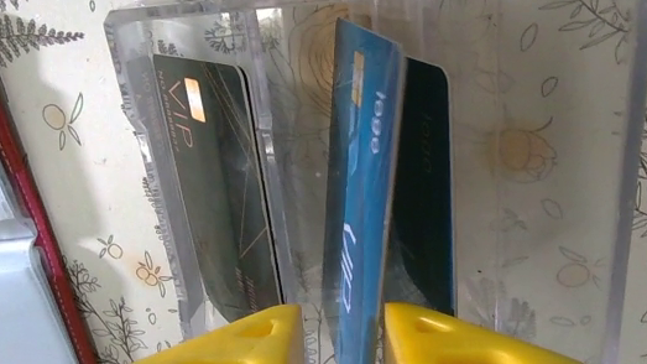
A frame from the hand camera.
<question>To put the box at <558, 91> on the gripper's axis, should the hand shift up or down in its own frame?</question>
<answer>In the gripper's frame, the vertical direction toward the box at <558, 91> is up.</answer>
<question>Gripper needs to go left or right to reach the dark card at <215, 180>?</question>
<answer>The dark card at <215, 180> is positioned to the gripper's left.</answer>
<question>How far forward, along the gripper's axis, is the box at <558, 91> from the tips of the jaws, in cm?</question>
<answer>The remaining forward travel before the fingers are even with the box at <558, 91> is 6.3 cm.</answer>
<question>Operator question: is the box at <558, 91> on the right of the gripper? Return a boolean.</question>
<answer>true</answer>
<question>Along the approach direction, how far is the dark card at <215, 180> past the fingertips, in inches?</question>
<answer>The dark card at <215, 180> lies ahead of the gripper tips, along the gripper axis, by 1.6 in.</answer>
